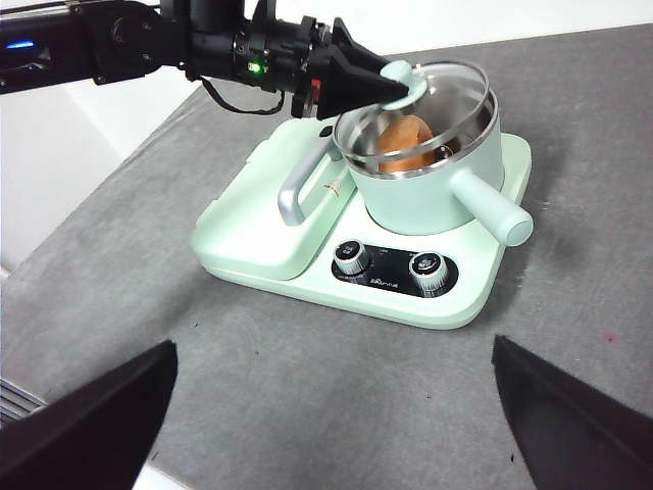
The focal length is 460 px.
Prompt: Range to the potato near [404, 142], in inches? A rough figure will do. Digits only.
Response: 18

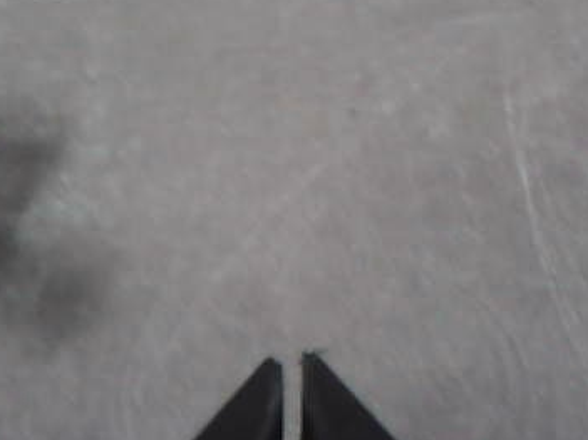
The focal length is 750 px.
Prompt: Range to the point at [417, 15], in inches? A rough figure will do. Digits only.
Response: 23

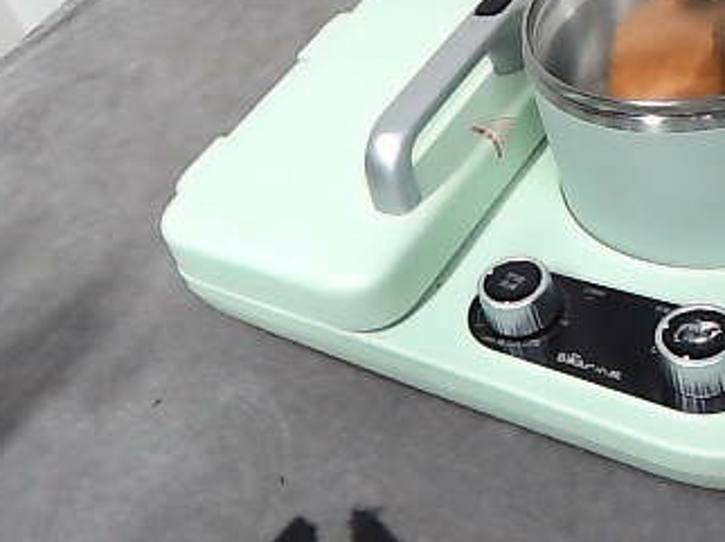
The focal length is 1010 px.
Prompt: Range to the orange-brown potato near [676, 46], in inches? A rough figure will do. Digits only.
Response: 17

